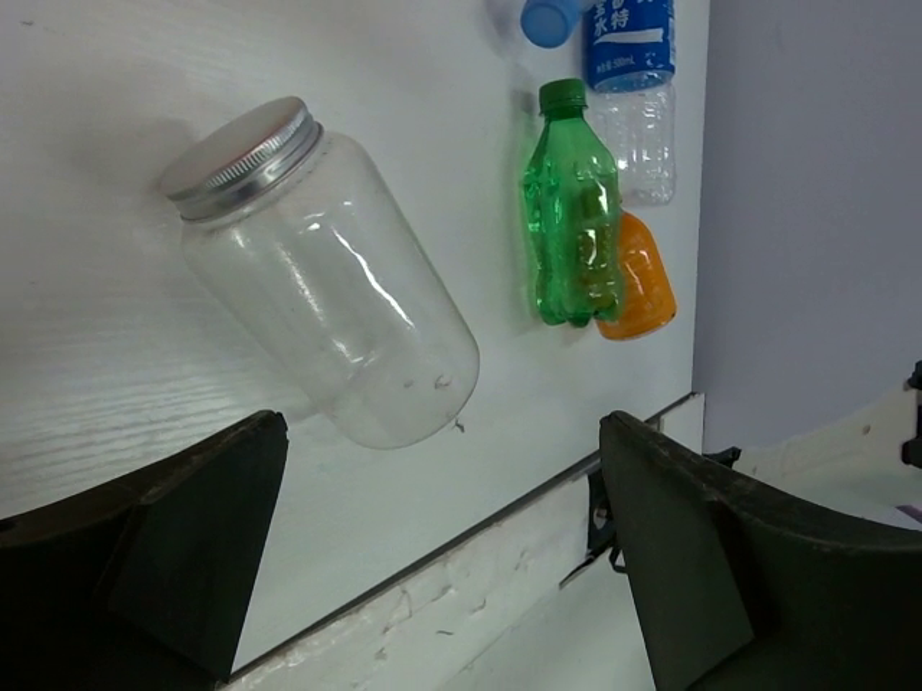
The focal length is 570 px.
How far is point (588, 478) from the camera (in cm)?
50.3
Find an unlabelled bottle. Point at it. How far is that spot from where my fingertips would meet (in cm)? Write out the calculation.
Where the fingertips would meet: pixel (442, 415), depth ≈ 14.9 cm
Unlabelled bottle: pixel (324, 281), depth ≈ 18.2 cm
Ahead = object depth - fingertip depth = 18.2 - 14.9 = 3.3 cm
Right of the fingertips ≈ -3.9 cm
Down from the fingertips ≈ -4.0 cm
Distance = √(ahead² + right² + down²) = √(3.3² + (-3.9)² + (-4.0)²) = 6.5 cm
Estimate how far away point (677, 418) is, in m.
0.719
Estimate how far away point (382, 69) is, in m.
0.273
